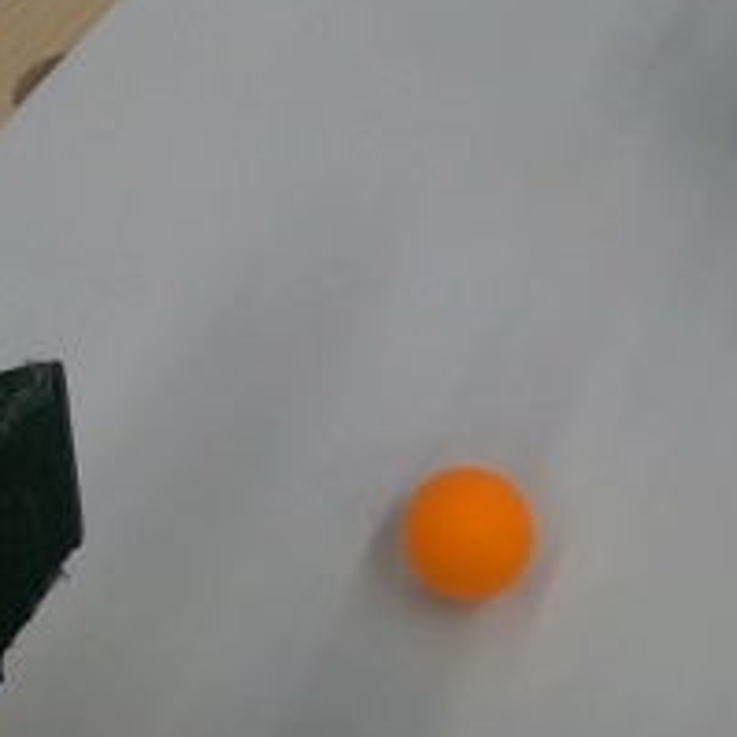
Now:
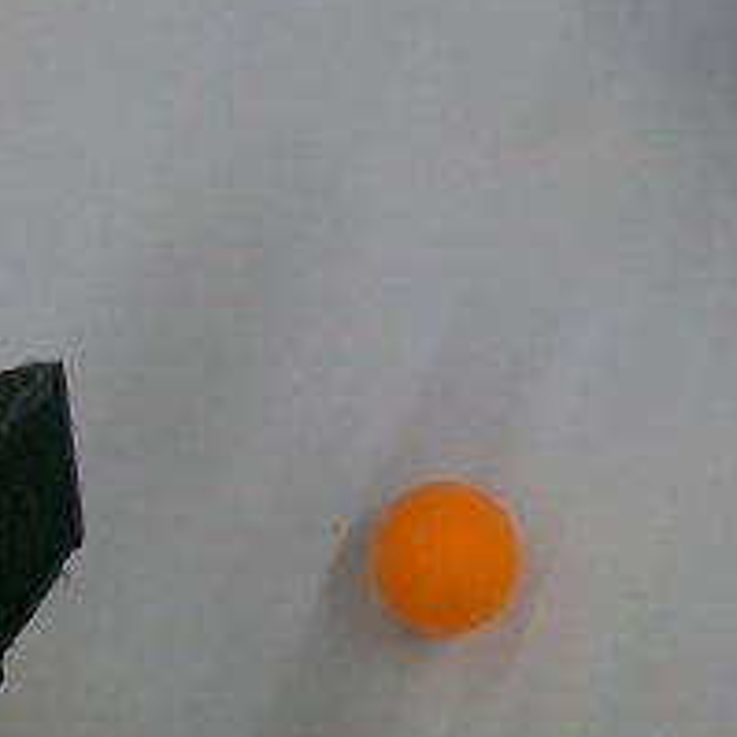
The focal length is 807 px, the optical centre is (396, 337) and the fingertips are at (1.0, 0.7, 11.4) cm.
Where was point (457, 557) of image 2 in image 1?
[476, 534]
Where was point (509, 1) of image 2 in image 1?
[536, 67]
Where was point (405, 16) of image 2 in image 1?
[444, 80]
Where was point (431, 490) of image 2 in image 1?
[453, 476]
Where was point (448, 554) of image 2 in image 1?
[468, 531]
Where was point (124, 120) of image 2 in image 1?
[195, 170]
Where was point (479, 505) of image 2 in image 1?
[497, 489]
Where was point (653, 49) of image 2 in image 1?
[664, 107]
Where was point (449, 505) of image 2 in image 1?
[469, 488]
